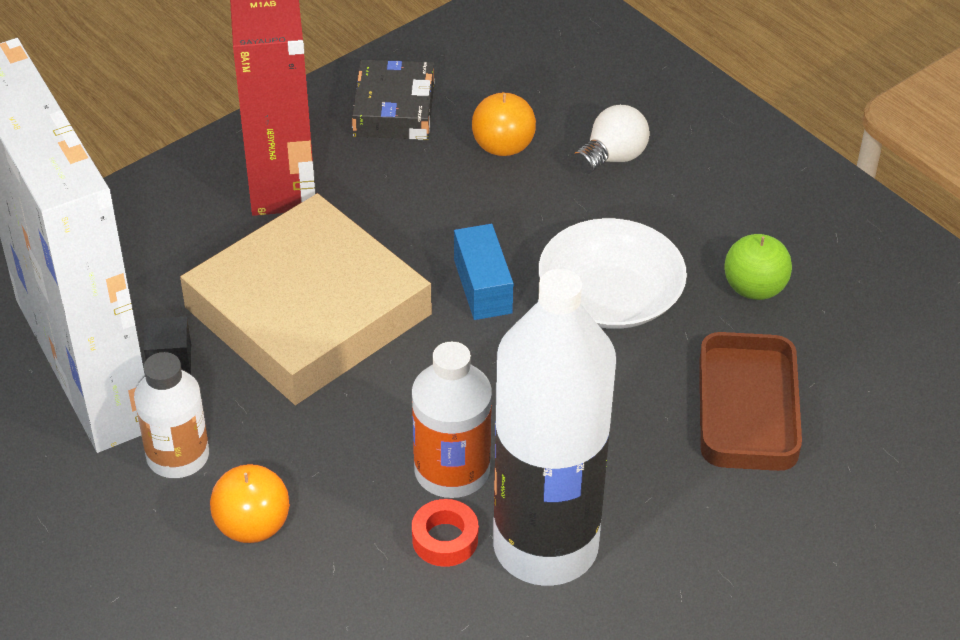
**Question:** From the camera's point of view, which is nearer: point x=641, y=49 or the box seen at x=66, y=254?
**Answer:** the box seen at x=66, y=254

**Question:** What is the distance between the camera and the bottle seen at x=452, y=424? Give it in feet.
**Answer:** ~5.0 ft

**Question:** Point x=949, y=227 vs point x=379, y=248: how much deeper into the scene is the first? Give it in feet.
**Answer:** ~4.3 ft

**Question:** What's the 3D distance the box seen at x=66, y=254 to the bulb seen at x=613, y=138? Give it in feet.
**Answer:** ~2.0 ft

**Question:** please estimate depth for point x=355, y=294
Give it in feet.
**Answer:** ~5.6 ft

